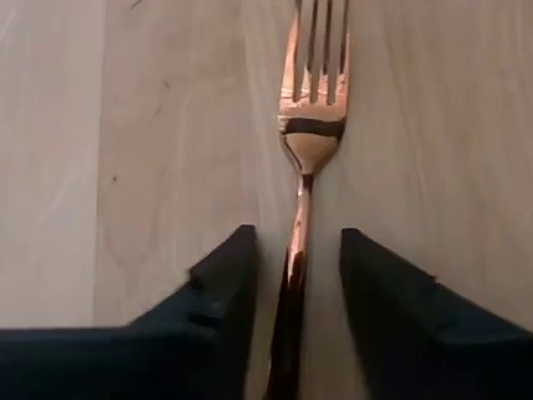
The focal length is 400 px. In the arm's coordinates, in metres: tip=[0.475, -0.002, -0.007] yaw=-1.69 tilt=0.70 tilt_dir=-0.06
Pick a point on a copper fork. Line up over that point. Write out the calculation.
Copper fork: pixel (314, 115)
Going straight down, the gripper lands at: (308, 251)
Error right in the image ≈ 0.003 m
Error up in the image ≈ 0.036 m
Image right, in the arm's axes = (cos(yaw), sin(yaw)) = (cos(-1.69), sin(-1.69)) = (-0.119, -0.993)
Image up, in the arm's axes = (-sin(yaw), cos(yaw)) = (0.993, -0.119)
Move = error right × image right + error up × image up = 0.003 × (-0.119, -0.993) + 0.036 × (0.993, -0.119) = (0.035, -0.007) m
Target = tip + move = (0.475, -0.002) + (0.035, -0.007) = (0.510, -0.009) m
Distance to move = √(0.035² + (-0.007)²) = 0.036 m
Lined up already (within 0.02 m)? 0.036 ≥ 0.02, so no
